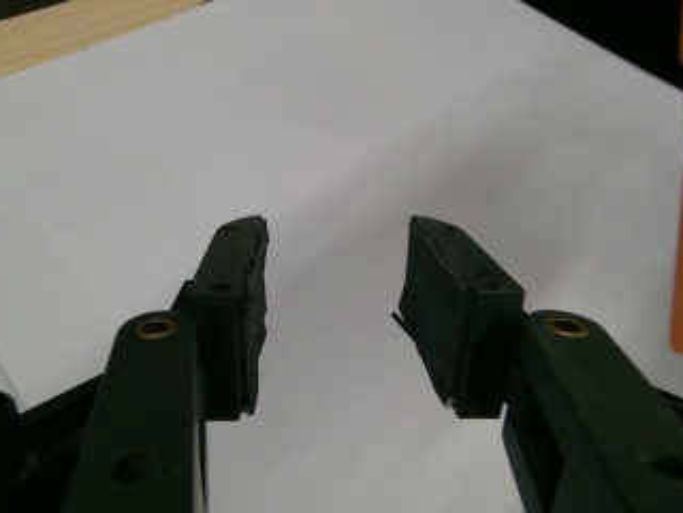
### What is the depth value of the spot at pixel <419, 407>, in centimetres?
23.5

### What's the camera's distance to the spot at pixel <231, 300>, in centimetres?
7.7

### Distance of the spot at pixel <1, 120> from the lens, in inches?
11.1

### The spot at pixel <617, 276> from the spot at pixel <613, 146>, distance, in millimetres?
131

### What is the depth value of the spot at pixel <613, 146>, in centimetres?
38.2

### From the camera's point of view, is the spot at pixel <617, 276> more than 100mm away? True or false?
True

